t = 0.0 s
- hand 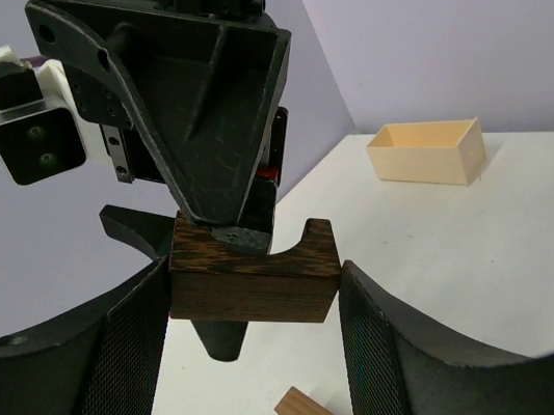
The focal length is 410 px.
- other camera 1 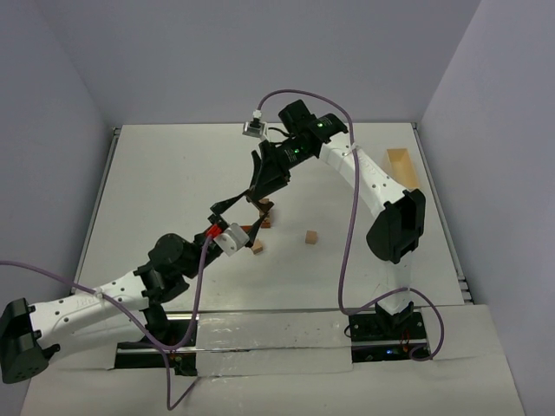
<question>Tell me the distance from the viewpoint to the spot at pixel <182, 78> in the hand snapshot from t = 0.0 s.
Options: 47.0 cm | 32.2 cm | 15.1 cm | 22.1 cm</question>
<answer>15.1 cm</answer>
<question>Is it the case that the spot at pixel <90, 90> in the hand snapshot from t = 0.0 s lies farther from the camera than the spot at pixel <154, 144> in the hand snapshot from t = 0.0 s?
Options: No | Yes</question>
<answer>Yes</answer>
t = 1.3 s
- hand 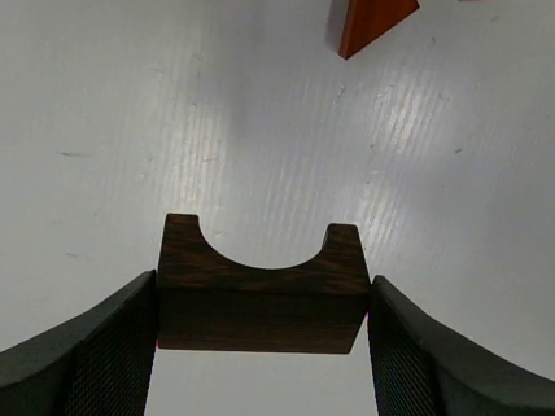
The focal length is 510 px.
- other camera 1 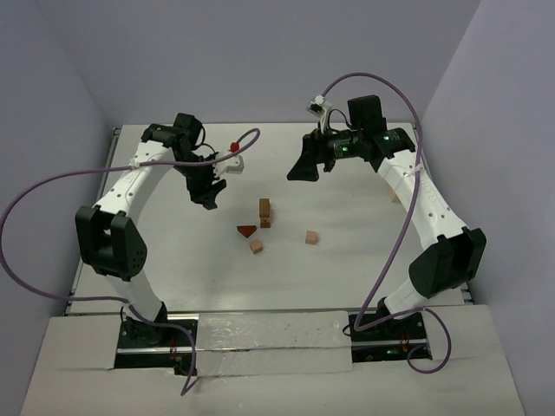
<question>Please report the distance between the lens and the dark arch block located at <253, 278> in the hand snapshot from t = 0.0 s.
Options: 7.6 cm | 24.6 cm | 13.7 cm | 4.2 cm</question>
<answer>13.7 cm</answer>
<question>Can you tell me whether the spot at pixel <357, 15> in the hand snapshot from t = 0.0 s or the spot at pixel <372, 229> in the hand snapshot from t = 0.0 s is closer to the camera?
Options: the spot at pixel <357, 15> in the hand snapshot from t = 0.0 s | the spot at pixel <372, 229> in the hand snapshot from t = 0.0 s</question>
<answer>the spot at pixel <372, 229> in the hand snapshot from t = 0.0 s</answer>
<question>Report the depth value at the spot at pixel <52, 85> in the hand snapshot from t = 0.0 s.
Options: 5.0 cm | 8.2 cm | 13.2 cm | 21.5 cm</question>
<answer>21.5 cm</answer>
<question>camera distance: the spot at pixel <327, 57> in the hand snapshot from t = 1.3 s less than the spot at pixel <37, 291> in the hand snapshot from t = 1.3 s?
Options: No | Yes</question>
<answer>Yes</answer>
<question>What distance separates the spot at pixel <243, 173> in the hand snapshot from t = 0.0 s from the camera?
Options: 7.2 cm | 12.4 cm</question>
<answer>12.4 cm</answer>
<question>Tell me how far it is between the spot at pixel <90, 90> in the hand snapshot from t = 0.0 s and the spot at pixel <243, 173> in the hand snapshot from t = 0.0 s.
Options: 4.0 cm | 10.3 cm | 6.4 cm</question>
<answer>10.3 cm</answer>
